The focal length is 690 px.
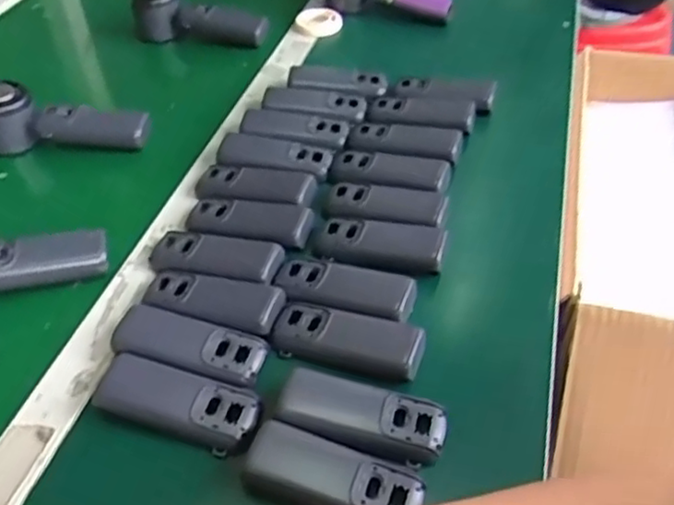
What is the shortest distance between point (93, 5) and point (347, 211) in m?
1.560

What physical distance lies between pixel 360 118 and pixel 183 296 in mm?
269

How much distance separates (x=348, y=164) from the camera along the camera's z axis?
62.4 centimetres

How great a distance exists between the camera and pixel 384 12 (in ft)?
2.855

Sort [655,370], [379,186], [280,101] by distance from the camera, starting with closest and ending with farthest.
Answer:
[655,370]
[379,186]
[280,101]

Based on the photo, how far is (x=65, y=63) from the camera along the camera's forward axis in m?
1.060

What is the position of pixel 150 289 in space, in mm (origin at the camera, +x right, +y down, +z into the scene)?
(-138, 28, 516)

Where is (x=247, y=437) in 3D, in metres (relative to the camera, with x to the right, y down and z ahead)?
(-0.056, 0.115, 0.433)

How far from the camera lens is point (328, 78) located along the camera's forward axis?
712 millimetres

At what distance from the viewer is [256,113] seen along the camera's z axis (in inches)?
26.55

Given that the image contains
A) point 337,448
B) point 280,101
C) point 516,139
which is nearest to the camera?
point 337,448

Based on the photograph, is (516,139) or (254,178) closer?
(254,178)

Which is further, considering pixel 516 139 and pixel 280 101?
pixel 516 139

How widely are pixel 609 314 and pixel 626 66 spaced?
39.8 cm

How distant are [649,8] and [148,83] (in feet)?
3.648

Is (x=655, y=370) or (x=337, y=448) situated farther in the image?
(x=655, y=370)

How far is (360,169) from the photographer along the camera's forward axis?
61.6cm

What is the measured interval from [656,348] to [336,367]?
243mm

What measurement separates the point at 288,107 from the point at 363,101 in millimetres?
78

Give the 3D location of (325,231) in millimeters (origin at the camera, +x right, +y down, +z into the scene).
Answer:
(-9, -17, 568)

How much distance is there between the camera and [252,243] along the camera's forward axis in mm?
548

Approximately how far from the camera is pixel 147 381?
45.5 cm

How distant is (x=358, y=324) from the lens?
0.486 metres
